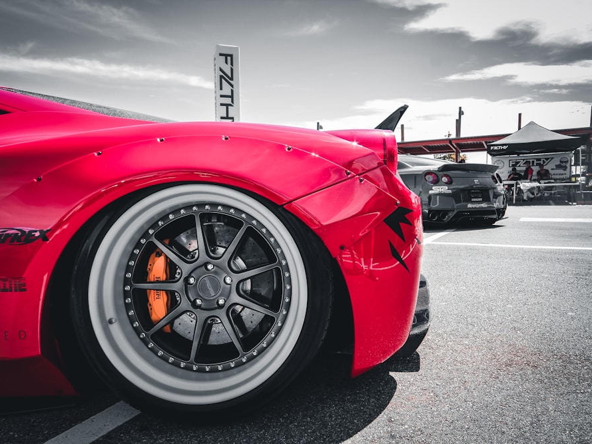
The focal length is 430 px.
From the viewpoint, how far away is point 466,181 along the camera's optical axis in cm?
677

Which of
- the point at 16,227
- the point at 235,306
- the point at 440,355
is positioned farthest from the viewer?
the point at 440,355

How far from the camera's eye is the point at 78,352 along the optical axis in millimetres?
1412

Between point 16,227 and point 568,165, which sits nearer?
point 16,227

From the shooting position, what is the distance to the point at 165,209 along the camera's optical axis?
1409mm

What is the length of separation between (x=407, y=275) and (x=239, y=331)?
2.01 feet

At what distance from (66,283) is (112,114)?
0.88m

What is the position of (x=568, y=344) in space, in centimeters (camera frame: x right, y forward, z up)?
(124, 197, -56)

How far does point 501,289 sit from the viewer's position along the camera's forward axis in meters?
3.00

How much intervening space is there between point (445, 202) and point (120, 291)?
19.9ft

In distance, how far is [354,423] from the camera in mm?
1347

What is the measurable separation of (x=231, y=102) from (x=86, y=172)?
6.43 meters

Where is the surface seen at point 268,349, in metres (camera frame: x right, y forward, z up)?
(-0.09, 1.39, -0.41)

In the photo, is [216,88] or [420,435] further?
[216,88]

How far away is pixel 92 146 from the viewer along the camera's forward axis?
1357 mm

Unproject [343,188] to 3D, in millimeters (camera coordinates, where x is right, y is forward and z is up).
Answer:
(152, 1370, 106)

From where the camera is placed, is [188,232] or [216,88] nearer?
[188,232]

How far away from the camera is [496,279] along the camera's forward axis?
10.9 feet

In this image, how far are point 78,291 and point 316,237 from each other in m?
0.76

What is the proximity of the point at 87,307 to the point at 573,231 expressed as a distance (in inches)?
265

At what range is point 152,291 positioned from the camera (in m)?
1.50

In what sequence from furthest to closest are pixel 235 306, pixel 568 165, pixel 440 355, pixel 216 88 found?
pixel 568 165 > pixel 216 88 > pixel 440 355 > pixel 235 306

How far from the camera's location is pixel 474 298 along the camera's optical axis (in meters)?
2.79
